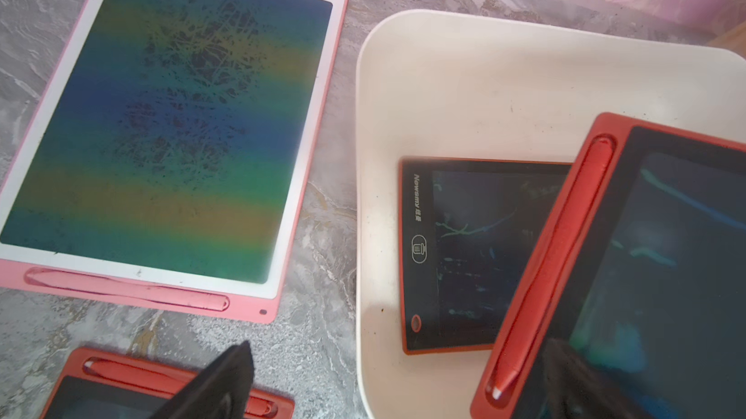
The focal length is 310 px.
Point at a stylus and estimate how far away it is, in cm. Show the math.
Location: (600, 153)
Edges: (495, 399), (606, 136)
Span in pixels = sqrt((606 - 495)^2 + (399 - 136)^2) = 285 px
Actual span ≈ 11.8 cm
Depth = focal length * actual span / span in pixels = 310 * 11.8 / 285 = 12.8 cm
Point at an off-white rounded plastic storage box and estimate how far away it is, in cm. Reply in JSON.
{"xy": [476, 87], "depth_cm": 28.2}
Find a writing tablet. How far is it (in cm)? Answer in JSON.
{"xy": [690, 293], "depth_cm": 11.2}
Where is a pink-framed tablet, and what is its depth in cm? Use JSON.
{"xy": [145, 210], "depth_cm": 21.6}
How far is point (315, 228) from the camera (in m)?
0.243
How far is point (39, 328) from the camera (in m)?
0.196
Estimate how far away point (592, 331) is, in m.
0.119
